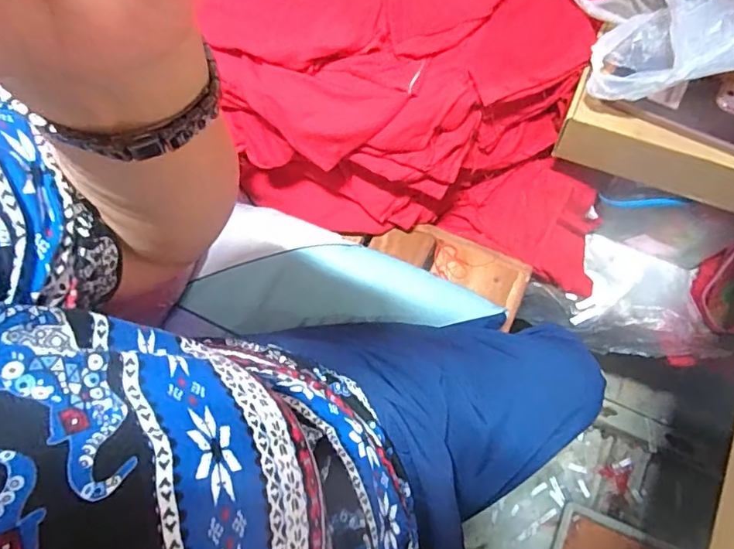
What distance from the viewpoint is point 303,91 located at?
0.523m

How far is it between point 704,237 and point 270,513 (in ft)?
2.079

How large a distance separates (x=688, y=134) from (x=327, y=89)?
1.184 feet

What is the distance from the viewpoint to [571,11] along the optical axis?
50.8cm

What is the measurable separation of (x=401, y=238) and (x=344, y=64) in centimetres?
24.3

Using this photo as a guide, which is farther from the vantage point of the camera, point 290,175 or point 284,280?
point 290,175

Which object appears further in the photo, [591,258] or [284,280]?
[591,258]

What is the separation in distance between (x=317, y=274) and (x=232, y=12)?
0.930 ft

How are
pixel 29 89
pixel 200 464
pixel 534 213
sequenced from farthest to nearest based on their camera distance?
pixel 534 213 → pixel 200 464 → pixel 29 89

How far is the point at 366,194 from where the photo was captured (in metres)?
0.642

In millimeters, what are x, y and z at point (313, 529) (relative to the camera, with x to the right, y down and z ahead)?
(-25, 120, 246)

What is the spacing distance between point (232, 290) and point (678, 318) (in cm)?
55.1

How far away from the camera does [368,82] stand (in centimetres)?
51.3

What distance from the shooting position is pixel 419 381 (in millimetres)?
458

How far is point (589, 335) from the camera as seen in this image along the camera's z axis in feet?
2.367

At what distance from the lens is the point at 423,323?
0.558 meters

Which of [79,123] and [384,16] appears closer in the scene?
[79,123]

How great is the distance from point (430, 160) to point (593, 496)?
0.740 meters

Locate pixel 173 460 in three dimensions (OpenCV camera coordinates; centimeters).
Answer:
(-7.4, 7.2, 20.4)

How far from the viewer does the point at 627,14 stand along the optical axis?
518 millimetres

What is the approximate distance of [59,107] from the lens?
0.143m

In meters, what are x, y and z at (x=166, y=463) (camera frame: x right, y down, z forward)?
(-0.076, 0.072, 0.201)

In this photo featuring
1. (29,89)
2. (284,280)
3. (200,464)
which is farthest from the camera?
(284,280)
